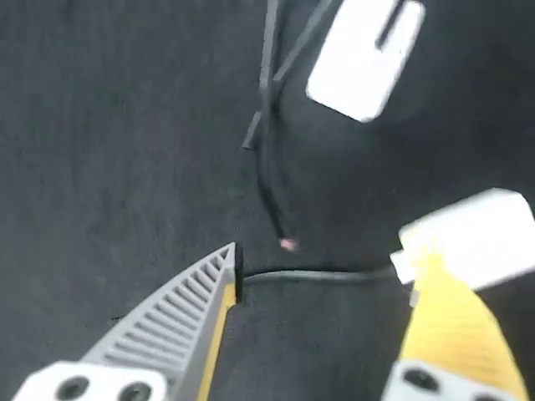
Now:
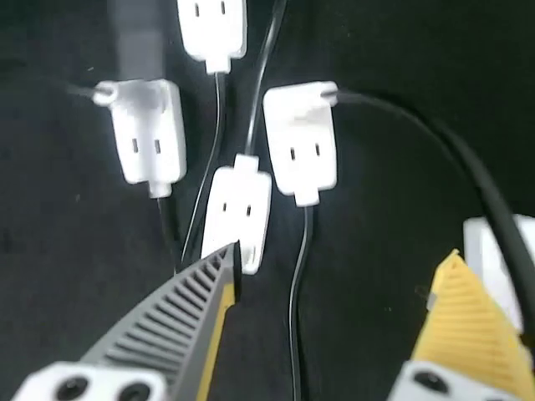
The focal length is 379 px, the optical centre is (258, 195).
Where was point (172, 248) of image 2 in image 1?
[271, 63]
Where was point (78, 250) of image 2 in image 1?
[160, 35]
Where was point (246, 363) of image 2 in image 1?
[305, 228]
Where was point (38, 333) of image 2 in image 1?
[75, 124]
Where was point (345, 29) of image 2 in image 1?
out of view
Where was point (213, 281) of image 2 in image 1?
on the gripper
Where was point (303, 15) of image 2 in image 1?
out of view
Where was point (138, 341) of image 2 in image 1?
on the gripper
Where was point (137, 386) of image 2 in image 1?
on the gripper
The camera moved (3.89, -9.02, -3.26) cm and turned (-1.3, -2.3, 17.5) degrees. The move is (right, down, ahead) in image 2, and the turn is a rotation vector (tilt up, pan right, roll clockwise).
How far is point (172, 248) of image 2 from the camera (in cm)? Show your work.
In image 1: (271, 63)
Lens distortion: small
With the camera's turn undone = (271, 63) rotated by (1.3, 2.3, -17.5) degrees = (244, 53)
Parallax in y = 53 - 248 = -195 px
Pixels from centre = 53 - 195 = -142 px
Depth = (focal length × move down - pixels from centre × move ahead) / parallax = (379 × (-9.02) - (-142) × (-3.26)) / (-195) = (-3418.58 - 462.92) / (-195) = -3881.5 / (-195) = 19.9 cm
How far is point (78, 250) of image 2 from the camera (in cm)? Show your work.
In image 1: (160, 35)
Lens distortion: small
With the camera's turn undone = (160, 35) rotated by (1.3, 2.3, -17.5) degrees = (131, 62)
Parallax in y = 62 - 250 = -188 px
Pixels from centre = 62 - 195 = -133 px
Depth = (focal length × move down - pixels from centre × move ahead) / parallax = (379 × (-9.02) - (-133) × (-3.26)) / (-188) = (-3418.58 - 433.58) / (-188) = -3852.16 / (-188) = 20.5 cm
